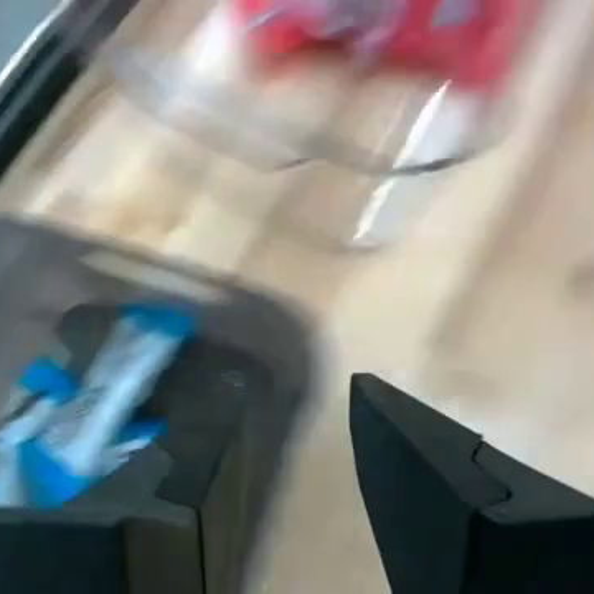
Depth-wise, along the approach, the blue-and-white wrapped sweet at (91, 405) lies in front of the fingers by 100 mm.
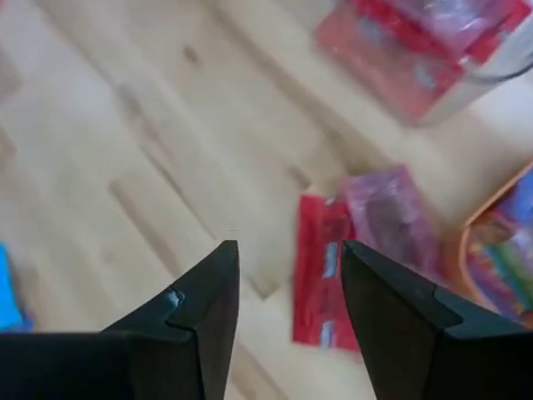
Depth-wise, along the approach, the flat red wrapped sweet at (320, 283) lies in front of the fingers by 133 mm.
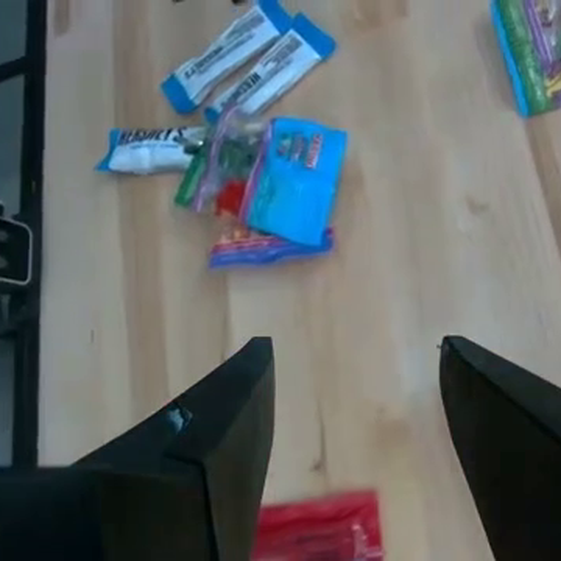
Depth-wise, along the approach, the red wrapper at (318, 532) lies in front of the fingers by 91 mm.
